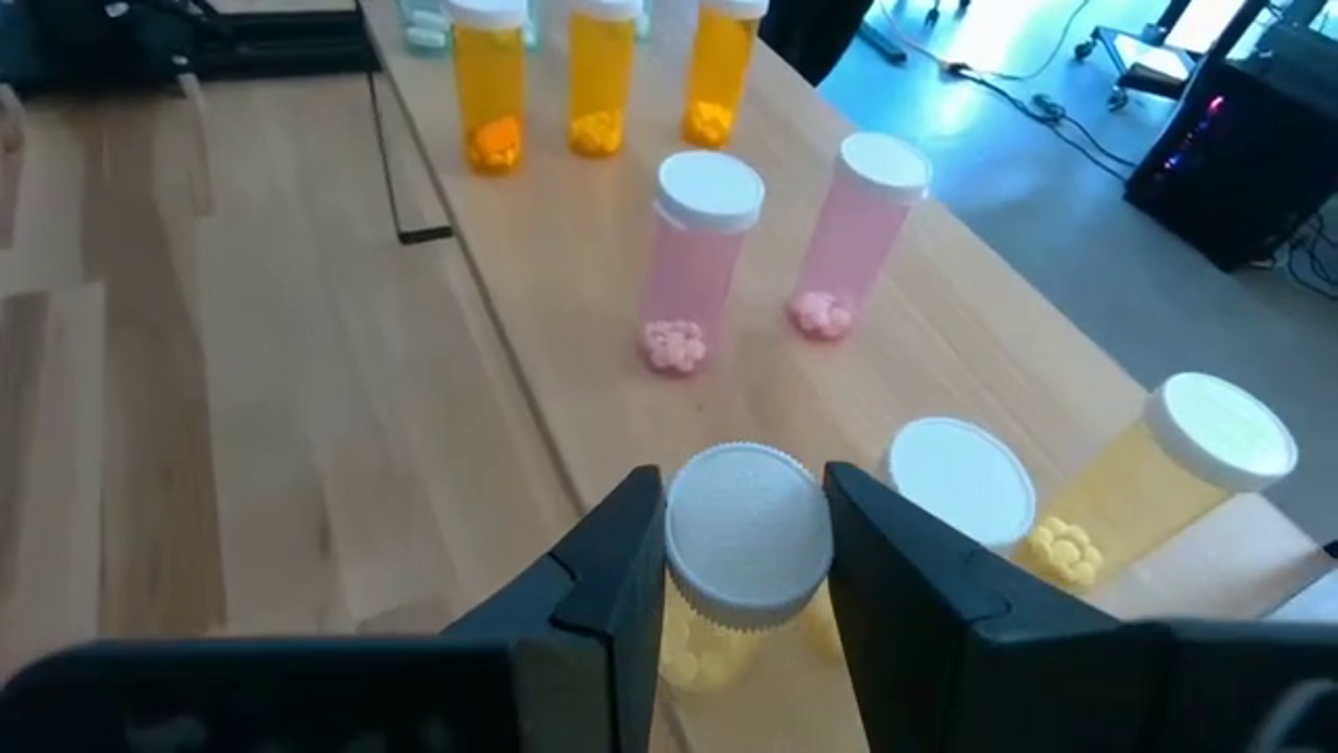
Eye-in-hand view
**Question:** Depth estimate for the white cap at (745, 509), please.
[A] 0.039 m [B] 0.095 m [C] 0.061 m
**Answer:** B

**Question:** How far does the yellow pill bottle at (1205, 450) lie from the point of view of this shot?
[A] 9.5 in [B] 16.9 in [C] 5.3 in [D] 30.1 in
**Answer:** C

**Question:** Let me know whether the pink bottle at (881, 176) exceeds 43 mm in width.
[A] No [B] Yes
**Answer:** A

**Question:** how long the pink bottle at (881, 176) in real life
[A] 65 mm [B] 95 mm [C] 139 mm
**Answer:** A

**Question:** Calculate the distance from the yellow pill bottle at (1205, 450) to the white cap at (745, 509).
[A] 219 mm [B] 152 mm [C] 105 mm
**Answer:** C

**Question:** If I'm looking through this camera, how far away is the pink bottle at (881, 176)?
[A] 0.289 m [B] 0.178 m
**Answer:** B

